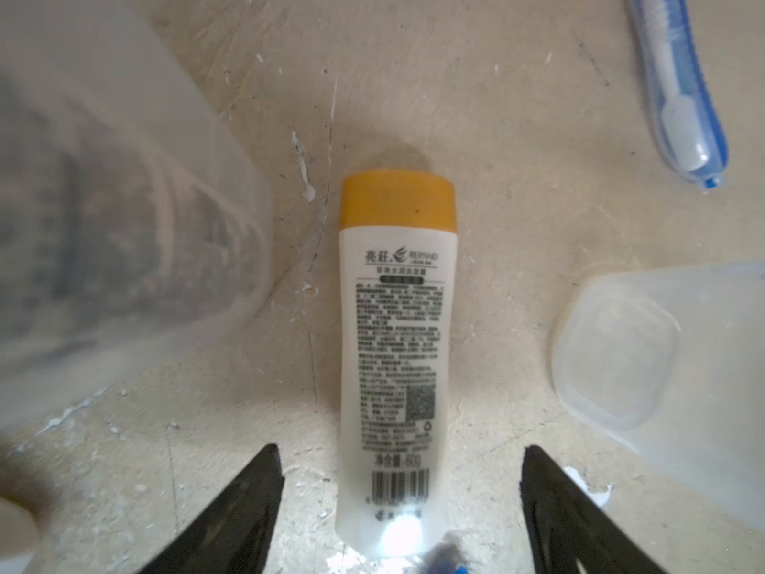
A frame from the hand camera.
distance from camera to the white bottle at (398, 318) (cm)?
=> 10.5
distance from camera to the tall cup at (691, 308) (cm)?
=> 15.6
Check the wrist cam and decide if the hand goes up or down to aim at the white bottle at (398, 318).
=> up
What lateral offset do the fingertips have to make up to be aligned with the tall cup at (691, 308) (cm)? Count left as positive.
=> -14.0
